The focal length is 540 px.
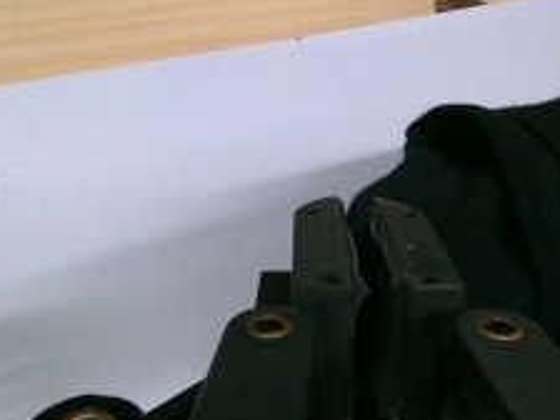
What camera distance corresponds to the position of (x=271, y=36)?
13.33 inches

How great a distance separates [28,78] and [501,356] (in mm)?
287

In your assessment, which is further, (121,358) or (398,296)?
(121,358)

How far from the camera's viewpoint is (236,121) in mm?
277

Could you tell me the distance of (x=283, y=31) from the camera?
13.49 inches

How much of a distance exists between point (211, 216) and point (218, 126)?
0.166 feet

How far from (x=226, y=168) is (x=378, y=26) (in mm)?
142

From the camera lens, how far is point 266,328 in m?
0.075

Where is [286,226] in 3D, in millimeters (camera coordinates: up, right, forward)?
(-8, 3, 252)

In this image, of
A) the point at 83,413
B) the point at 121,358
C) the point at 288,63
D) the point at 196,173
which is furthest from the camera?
the point at 288,63

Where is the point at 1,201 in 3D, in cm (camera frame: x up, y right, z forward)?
(0.3, -11.6, 23.4)

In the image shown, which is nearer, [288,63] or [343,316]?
[343,316]

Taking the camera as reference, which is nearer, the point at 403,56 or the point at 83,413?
the point at 83,413

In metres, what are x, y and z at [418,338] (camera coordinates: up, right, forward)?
(-0.020, 0.022, 0.082)

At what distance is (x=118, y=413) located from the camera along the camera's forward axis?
0.207ft

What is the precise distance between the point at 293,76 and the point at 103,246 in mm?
136

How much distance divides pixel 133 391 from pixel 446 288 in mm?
159

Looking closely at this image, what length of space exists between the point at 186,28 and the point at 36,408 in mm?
223

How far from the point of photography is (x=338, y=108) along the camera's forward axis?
292 millimetres

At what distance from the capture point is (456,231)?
175 mm

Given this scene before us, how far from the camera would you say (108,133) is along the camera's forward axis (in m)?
0.260

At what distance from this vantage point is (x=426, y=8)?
1.246 ft

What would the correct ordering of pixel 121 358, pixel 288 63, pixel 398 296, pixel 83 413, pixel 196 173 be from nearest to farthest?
1. pixel 83 413
2. pixel 398 296
3. pixel 121 358
4. pixel 196 173
5. pixel 288 63
